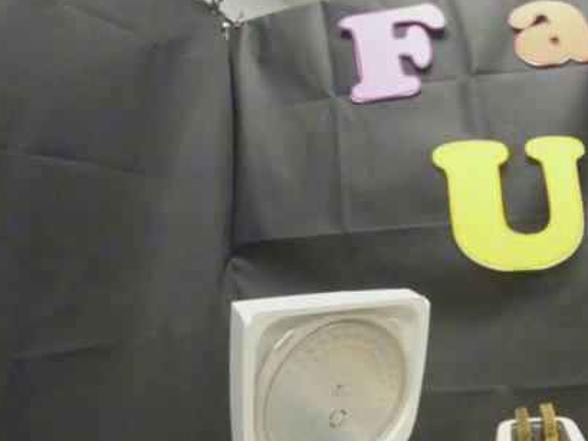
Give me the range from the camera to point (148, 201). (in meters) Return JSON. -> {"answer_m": 1.037}
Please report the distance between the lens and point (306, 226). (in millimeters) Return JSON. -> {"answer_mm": 1155}
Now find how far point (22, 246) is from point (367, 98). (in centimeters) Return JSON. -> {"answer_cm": 91.4}
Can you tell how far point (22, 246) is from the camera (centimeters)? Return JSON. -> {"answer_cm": 74.0}
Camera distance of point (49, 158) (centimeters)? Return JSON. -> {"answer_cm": 82.2}
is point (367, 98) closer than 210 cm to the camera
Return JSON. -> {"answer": true}
